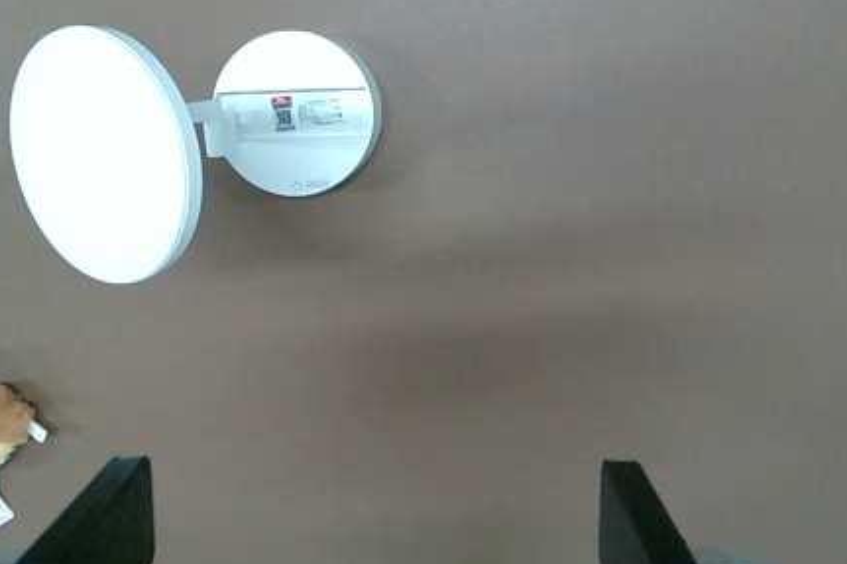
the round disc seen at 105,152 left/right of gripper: Left.
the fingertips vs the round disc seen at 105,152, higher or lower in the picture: Lower.
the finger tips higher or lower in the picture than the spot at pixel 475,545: Higher.
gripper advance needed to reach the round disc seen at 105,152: 17.9 cm.
